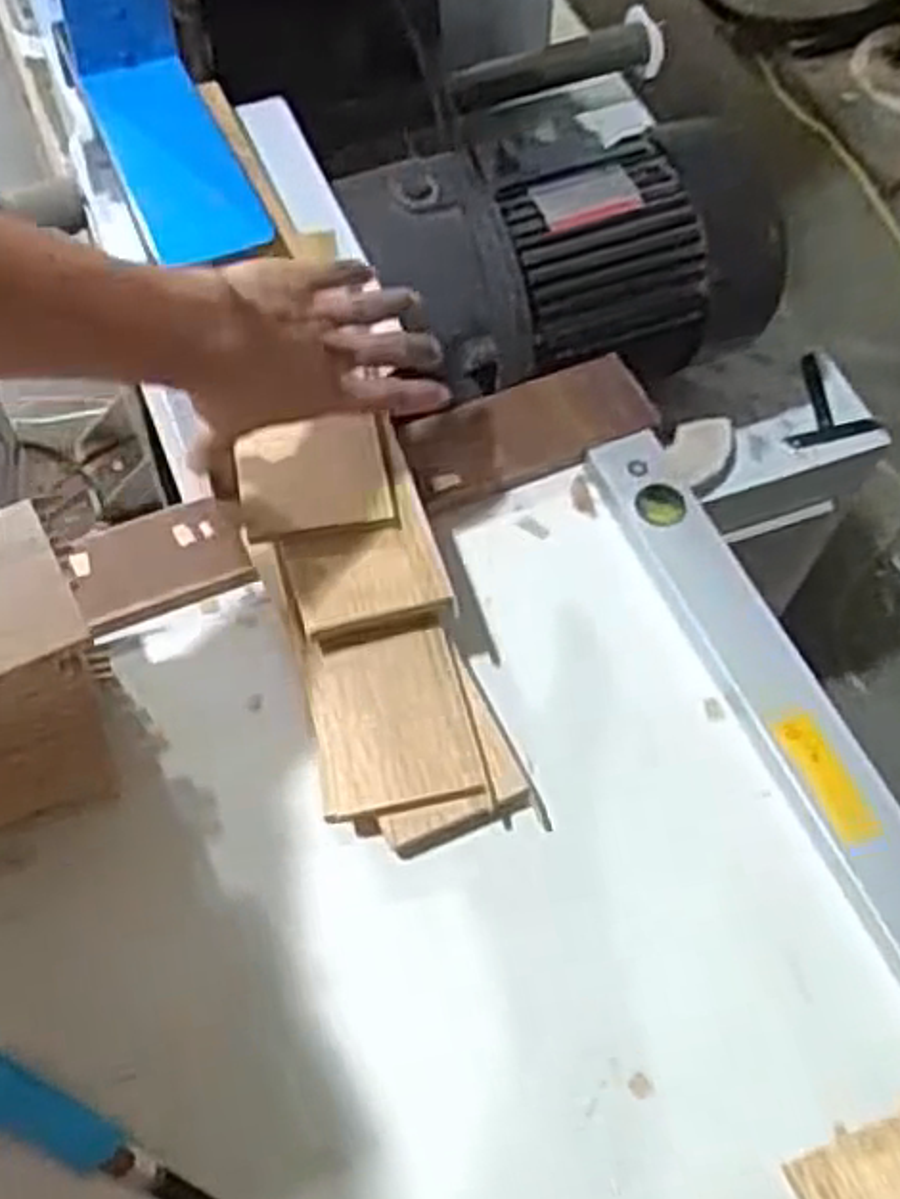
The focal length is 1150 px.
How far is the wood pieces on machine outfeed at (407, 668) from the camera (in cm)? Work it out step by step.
Edges: (282, 429), (441, 846)
Physical span ~ 27.2 cm
Apparent span = sqrt((441 - 282)**2 + (846 - 429)**2) = 446 px
Distance from the camera = focal length * physical span / apparent span = 1150 * 27.2 / 446 = 70.1 cm
